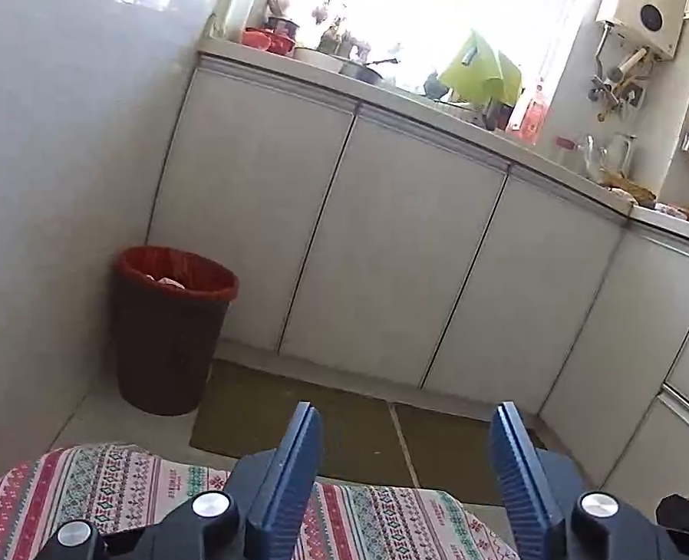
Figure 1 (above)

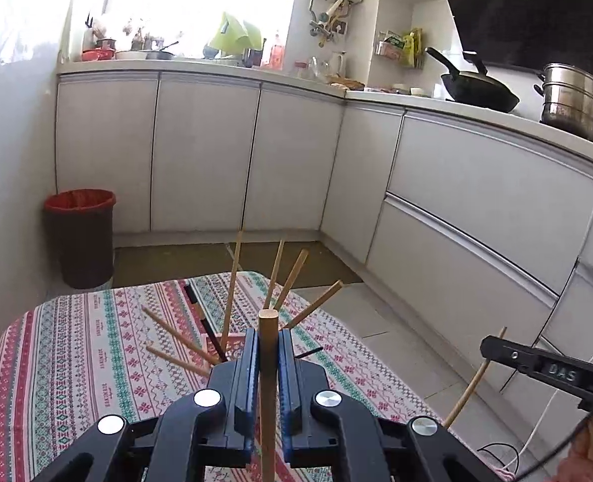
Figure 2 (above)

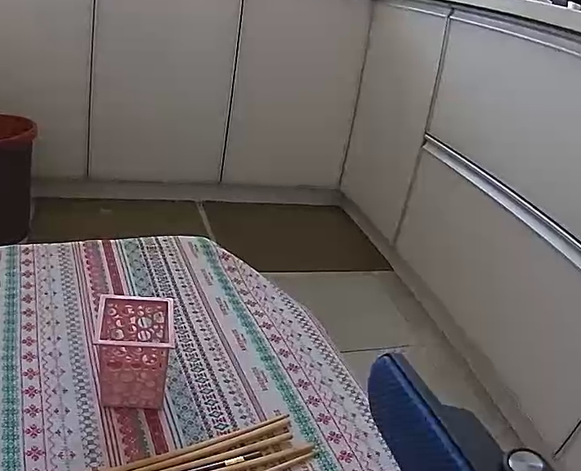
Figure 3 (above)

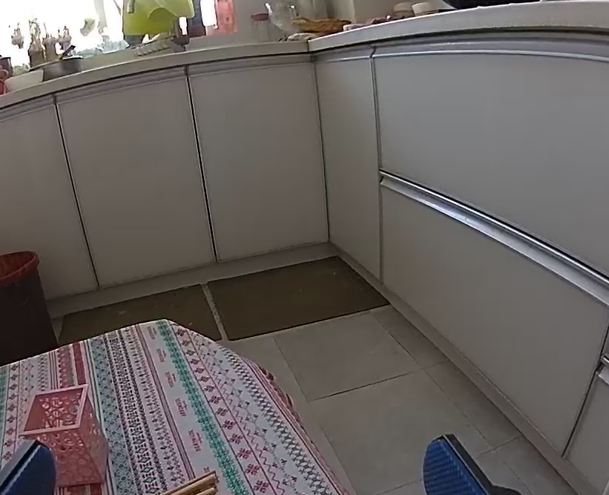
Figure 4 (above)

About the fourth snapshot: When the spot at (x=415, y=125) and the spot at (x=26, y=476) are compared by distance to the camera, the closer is the spot at (x=26, y=476).
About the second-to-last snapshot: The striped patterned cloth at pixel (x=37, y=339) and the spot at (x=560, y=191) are 86.6 centimetres apart.
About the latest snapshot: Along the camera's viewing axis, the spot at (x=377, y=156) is 114.9 centimetres out.
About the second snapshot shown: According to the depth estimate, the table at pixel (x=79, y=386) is 30.7 centimetres from the camera.
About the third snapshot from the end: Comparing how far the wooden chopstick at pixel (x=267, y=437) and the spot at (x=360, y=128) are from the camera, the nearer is the wooden chopstick at pixel (x=267, y=437).
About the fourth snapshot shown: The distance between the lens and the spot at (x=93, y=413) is 46.9 centimetres.
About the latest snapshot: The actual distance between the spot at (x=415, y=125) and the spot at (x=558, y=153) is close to 40.7 centimetres.
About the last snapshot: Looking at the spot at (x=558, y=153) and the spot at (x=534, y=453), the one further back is the spot at (x=534, y=453).
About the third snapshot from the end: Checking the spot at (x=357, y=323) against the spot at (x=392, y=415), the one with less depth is the spot at (x=392, y=415).
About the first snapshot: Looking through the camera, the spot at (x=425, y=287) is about 117.2 centimetres away.
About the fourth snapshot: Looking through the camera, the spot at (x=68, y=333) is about 126.6 centimetres away.
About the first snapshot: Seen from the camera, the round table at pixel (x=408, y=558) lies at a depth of 43.3 centimetres.
